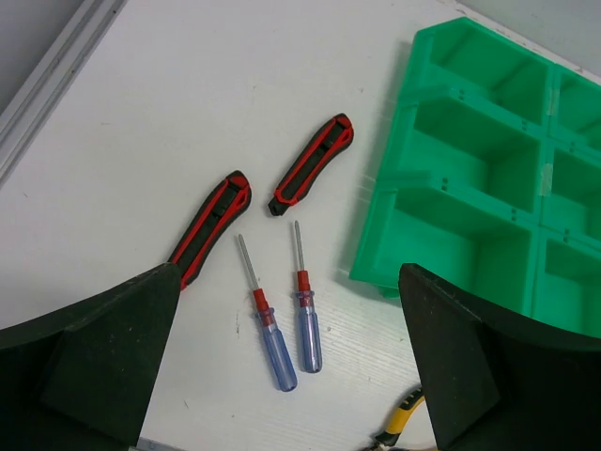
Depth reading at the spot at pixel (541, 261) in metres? 0.387
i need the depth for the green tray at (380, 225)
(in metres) 0.390
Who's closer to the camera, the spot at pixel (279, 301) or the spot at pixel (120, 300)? spot at pixel (120, 300)
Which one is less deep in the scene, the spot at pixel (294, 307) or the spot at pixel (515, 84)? spot at pixel (294, 307)
